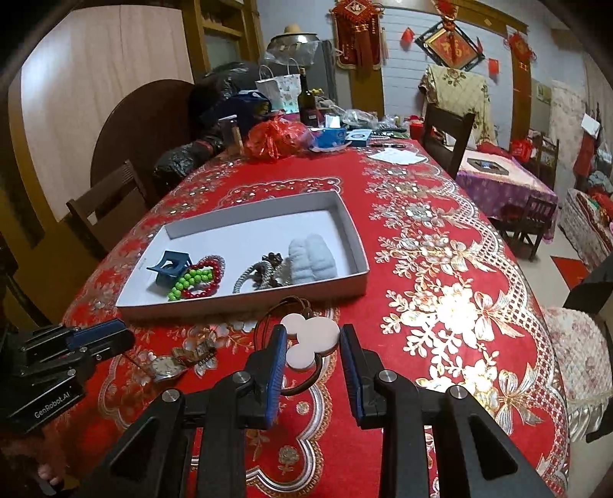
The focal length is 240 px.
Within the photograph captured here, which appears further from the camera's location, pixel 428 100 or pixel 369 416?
pixel 428 100

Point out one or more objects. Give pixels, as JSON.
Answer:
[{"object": "white-disc cord", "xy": [310, 340]}]

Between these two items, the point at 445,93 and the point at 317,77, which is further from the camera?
the point at 445,93

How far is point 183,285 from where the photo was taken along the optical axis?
28.3 centimetres

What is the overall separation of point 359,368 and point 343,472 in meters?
0.124

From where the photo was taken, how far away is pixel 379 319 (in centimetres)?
23.1

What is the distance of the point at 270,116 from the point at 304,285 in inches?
35.07

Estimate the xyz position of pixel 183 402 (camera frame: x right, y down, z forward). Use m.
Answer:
(-0.043, 0.045, 0.065)

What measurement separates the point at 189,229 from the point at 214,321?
23.6 centimetres

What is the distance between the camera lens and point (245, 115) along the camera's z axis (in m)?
0.763

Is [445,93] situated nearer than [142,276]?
No

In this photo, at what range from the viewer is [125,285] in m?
0.278

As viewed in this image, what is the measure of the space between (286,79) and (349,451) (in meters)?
1.256

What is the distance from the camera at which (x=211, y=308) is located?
9.89 inches

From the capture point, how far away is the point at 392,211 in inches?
14.91

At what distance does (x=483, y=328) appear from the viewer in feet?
0.642

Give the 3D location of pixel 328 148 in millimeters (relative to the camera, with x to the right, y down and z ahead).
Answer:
(65, -393, 673)

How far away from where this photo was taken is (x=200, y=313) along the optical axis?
25.8cm
